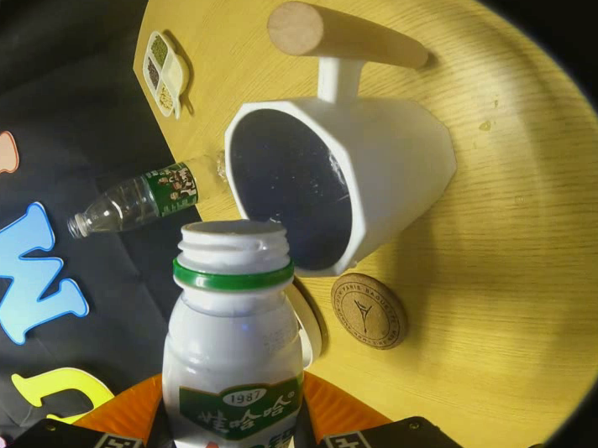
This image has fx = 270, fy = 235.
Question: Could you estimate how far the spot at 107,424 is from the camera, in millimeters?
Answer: About 54 mm

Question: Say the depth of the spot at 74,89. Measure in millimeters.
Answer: About 517 mm

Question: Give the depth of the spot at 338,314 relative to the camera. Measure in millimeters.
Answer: About 288 mm

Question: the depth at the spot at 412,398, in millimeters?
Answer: About 233 mm

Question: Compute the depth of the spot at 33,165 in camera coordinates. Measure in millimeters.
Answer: About 449 mm

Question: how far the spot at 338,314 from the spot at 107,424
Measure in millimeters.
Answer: About 261 mm

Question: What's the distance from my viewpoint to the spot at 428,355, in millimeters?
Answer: About 206 mm

